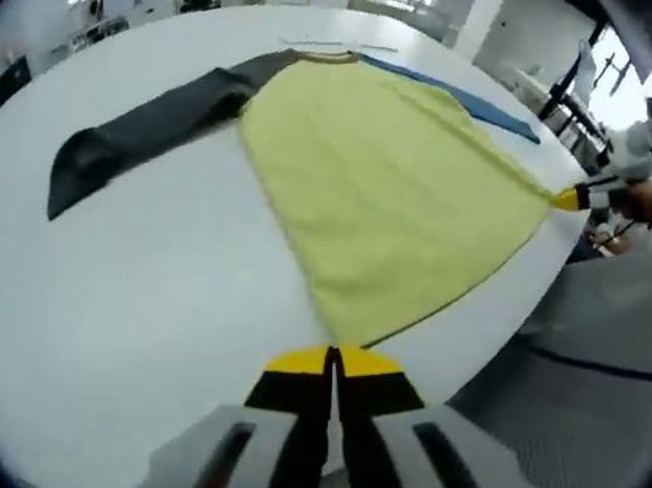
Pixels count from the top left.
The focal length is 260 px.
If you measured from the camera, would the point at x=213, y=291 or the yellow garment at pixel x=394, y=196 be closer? The point at x=213, y=291
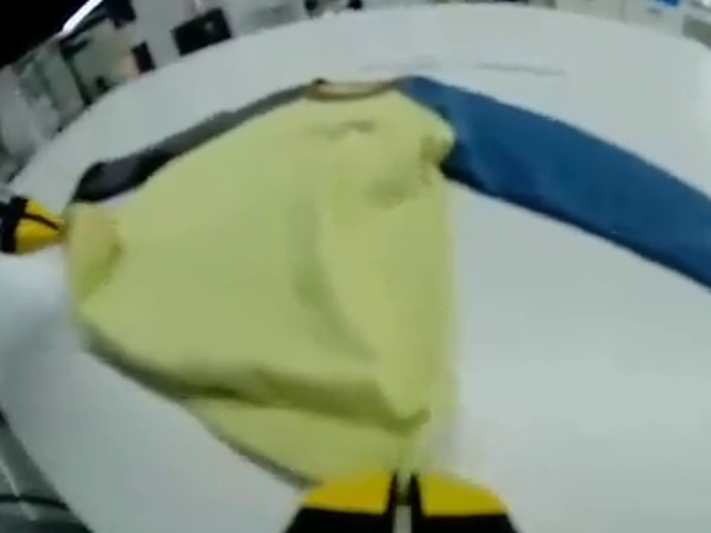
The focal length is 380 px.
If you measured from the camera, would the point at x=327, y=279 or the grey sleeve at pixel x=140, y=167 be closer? The point at x=327, y=279
